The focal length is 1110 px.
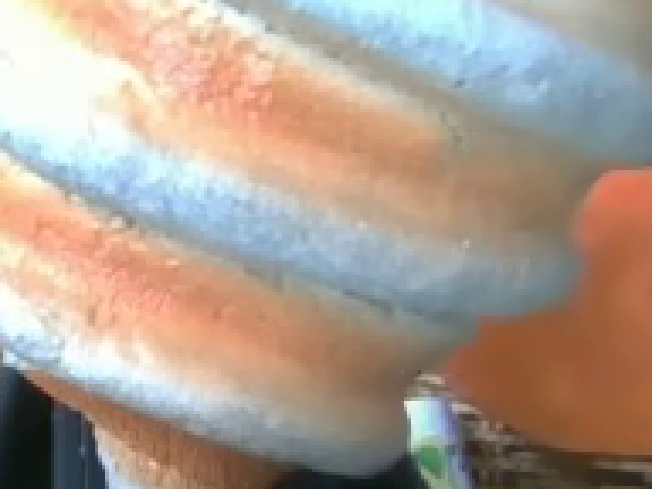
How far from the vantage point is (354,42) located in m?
0.08

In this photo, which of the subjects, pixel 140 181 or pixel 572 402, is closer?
pixel 140 181

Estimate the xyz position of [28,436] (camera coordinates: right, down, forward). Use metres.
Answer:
(-0.027, 0.017, 0.098)

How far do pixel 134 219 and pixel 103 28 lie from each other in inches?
0.54

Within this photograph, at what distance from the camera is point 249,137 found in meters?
0.08

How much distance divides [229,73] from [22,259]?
21 mm

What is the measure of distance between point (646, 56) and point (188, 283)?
36 mm

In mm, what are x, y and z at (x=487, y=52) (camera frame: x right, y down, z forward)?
(10, -13, 80)

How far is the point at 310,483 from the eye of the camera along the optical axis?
0.10 metres

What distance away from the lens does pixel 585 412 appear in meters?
0.17

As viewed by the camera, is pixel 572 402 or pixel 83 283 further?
pixel 572 402

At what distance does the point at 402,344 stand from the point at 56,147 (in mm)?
31

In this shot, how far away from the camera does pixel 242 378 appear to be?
0.278 feet

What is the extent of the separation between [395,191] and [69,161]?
24mm

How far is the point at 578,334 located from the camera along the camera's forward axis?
0.16 metres

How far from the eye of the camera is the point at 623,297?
157 millimetres

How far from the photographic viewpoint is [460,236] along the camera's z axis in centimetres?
8.5

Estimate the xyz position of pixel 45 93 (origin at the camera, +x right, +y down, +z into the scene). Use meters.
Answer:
(-0.021, -0.011, 0.081)

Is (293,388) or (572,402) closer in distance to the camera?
(293,388)

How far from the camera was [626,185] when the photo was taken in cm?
15.7

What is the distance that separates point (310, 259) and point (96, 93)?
20 millimetres
